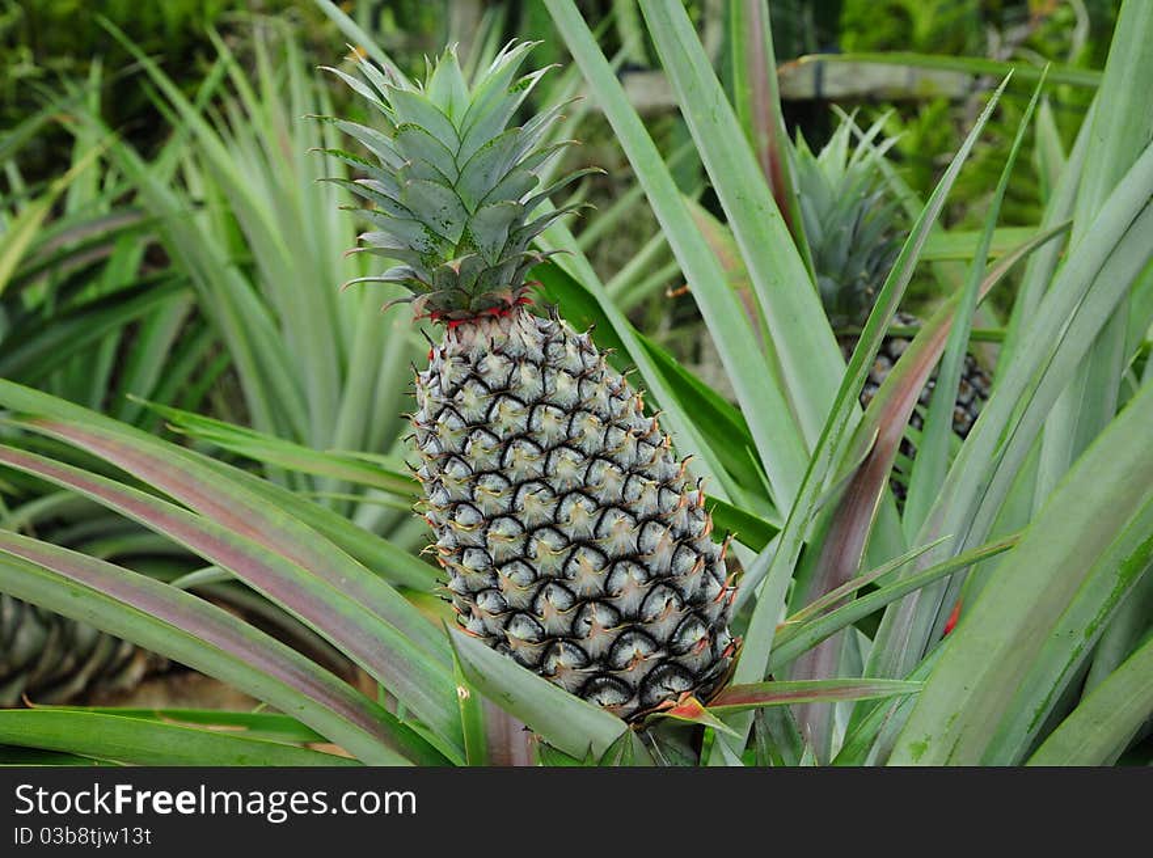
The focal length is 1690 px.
Question: In the real world, how wide is the pineapple crown @ x=453, y=181?
Answer: Looks like 0.120 m.

Question: Need depth of the pineapple crown @ x=453, y=181 from the camera.
Answer: About 0.774 m from the camera.

Question: Can you estimate how far the green leaf @ x=839, y=423 is from the pineapple crown @ x=453, y=181?
Answer: The distance is about 0.206 m.

Question: So how far away from us is the green leaf @ x=839, y=423 in this picture?
Answer: Close to 0.755 m.

